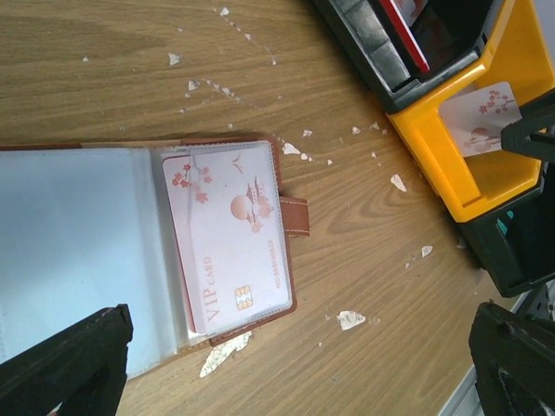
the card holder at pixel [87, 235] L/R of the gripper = Left
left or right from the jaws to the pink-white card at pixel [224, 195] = Left
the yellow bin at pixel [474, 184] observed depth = 288 mm
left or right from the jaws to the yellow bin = Right
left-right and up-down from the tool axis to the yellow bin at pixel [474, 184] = Right by 141 mm, down by 43 mm
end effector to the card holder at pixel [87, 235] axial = 51 mm
